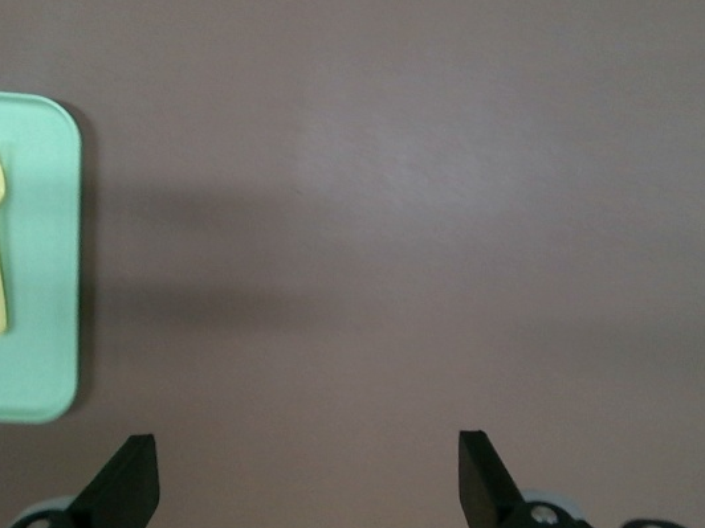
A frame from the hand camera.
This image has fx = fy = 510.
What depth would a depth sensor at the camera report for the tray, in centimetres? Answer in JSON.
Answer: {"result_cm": 41.9}
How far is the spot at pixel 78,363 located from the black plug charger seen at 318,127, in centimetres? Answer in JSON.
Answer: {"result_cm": null}
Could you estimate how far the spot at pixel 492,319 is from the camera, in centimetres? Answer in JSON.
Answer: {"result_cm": 45.1}
